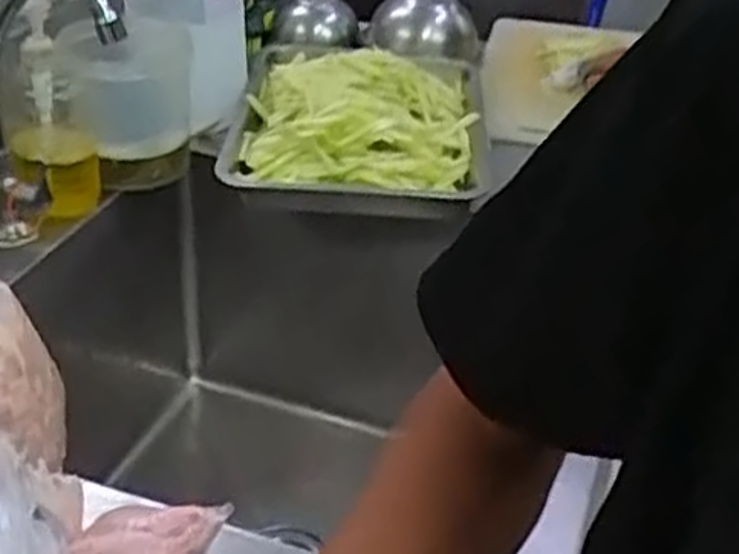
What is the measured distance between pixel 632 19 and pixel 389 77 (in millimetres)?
674

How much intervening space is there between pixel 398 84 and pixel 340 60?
0.077 meters

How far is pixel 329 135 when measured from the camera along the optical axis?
107.1cm

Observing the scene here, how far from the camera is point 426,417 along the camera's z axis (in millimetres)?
465

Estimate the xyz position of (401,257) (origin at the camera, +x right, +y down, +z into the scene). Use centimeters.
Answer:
(4.0, -2.4, 122.8)

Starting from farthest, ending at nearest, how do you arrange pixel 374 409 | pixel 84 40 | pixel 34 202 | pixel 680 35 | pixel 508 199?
1. pixel 374 409
2. pixel 84 40
3. pixel 34 202
4. pixel 508 199
5. pixel 680 35

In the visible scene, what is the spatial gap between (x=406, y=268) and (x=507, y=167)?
19.6 centimetres

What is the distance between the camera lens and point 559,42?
4.482 ft

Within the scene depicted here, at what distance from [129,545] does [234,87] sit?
27.20 inches

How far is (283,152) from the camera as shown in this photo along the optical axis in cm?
106.7

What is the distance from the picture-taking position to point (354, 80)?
3.884 feet

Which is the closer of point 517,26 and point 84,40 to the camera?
point 84,40

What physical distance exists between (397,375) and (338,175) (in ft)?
1.292

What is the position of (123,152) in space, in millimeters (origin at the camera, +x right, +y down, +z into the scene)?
(-263, -133, 1054)

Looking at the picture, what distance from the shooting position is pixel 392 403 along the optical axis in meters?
1.380

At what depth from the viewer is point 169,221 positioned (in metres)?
1.168

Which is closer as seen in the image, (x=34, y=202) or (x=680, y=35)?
(x=680, y=35)

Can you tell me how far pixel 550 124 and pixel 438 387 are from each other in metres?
0.762

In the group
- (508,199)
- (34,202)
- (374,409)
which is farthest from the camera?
(374,409)

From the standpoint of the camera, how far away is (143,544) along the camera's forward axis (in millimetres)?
611

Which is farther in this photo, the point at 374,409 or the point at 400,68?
the point at 374,409

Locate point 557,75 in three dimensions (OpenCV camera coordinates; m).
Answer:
(0.234, -0.250, 1.235)

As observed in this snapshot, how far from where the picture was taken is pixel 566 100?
1209 millimetres
